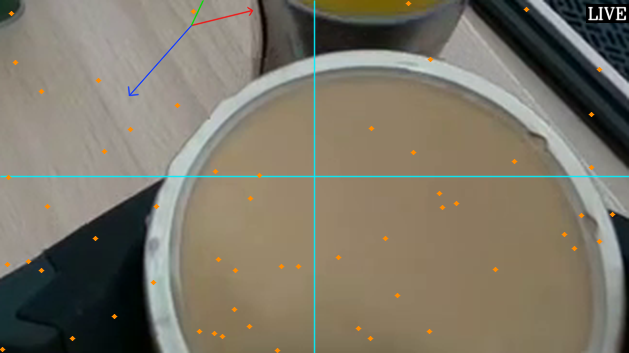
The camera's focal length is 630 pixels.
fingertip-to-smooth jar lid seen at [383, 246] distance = 32 millimetres
